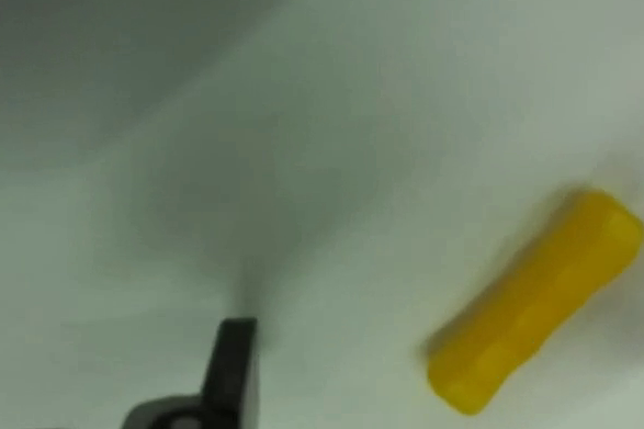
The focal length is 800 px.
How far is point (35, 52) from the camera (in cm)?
14.8
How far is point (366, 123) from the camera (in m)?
0.156
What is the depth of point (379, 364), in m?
0.178
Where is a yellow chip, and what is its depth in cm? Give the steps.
Pixel: (535, 301)
Edges: (442, 397), (625, 207)
Apparent size = √((625 - 442)² + (397 - 207)²) = 264 px
True size ≈ 5.4 cm
Depth = focal length × true size / apparent size = 800 × 5.4 / 264 = 16.4 cm
